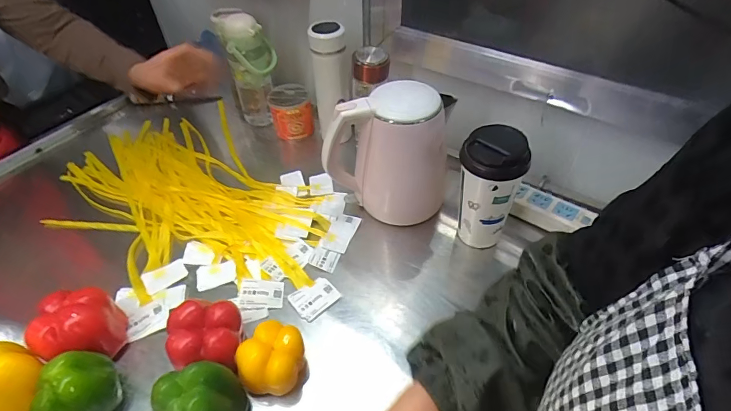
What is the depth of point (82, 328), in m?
0.476
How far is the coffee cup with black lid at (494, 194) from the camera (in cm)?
59.9
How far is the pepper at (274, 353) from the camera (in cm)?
49.1
